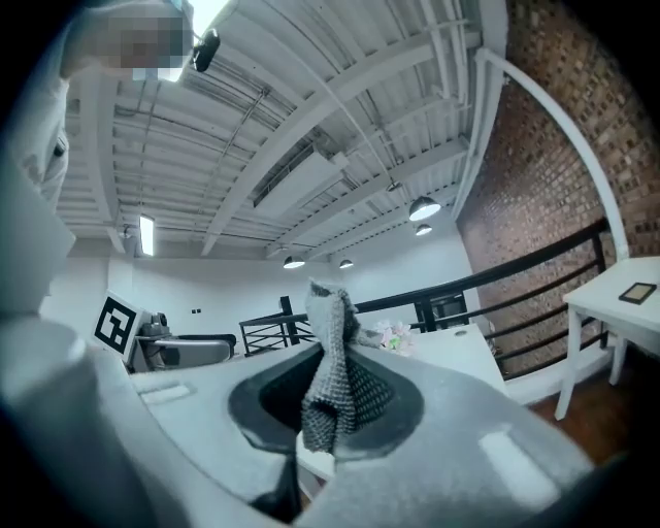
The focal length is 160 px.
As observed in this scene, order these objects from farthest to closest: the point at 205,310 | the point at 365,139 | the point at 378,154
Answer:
the point at 205,310 → the point at 378,154 → the point at 365,139

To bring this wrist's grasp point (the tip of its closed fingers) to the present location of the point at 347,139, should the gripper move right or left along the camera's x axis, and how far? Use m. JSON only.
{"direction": "right", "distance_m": 0.216}

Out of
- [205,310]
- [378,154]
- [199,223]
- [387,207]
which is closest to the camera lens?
[378,154]

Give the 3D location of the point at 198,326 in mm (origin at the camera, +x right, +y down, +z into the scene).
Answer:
(-3087, 1373, 2837)

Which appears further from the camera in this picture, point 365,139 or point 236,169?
point 236,169

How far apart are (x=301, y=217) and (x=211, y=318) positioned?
3314 mm

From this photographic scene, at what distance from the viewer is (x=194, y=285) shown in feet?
9.831

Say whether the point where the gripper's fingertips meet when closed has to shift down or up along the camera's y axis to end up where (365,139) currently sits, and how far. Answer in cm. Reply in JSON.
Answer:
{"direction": "up", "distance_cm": 148.4}

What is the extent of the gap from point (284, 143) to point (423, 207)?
1.980m

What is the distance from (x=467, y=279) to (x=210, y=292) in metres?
4.611

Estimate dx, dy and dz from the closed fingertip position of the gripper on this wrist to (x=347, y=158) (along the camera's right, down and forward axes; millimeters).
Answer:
(203, -1470, 1680)

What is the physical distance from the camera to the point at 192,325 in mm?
2730

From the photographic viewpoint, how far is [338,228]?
492.4cm

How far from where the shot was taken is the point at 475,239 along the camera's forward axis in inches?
131.68

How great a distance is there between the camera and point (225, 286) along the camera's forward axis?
3.616m

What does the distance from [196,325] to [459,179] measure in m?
7.498

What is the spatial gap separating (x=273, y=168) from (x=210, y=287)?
3.197 meters

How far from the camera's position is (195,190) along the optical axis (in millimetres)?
1816

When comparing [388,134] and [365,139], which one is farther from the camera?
[388,134]

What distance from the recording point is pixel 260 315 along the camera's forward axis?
4.180 metres

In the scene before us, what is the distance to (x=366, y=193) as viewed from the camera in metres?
2.880

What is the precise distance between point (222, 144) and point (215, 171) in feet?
1.362

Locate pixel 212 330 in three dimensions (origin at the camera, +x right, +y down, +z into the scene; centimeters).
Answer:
(-285.8, 152.5, 307.0)

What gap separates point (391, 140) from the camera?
1.554 meters

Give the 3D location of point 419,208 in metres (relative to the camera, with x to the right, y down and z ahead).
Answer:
(1.270, -0.850, 2.026)

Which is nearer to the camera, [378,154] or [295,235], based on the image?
[378,154]

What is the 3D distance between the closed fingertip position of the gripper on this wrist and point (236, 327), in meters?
4.501
